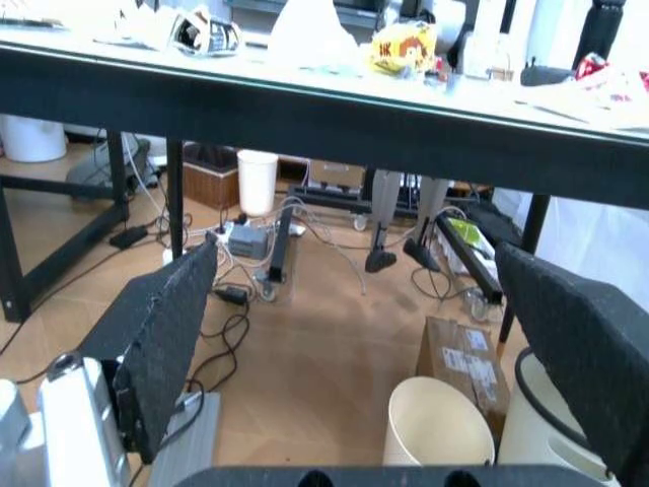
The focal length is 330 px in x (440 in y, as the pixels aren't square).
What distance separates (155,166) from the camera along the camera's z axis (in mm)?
2329

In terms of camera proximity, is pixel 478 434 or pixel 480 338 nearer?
pixel 478 434

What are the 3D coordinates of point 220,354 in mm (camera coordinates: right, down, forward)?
(-362, 288, 1169)

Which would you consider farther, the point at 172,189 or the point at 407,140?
the point at 172,189

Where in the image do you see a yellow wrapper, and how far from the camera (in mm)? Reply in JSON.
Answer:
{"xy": [402, 48], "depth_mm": 462}

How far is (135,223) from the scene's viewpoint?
1789 mm

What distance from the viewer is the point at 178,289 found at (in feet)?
0.286

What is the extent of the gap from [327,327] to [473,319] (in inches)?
27.54

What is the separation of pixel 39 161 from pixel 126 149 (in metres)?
0.766

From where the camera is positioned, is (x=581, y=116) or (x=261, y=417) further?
(x=261, y=417)

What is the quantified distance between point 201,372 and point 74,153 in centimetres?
220.5

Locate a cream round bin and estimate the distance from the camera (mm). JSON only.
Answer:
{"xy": [436, 427], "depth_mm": 824}

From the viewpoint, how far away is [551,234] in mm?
1821

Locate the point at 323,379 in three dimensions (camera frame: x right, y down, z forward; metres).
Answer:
(0.006, 0.347, 1.142)

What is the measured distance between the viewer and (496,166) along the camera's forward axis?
0.903ft

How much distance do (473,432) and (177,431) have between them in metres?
0.744

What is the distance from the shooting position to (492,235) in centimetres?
202.9

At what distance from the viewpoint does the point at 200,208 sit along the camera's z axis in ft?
6.660

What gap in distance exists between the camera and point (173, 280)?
0.087 m
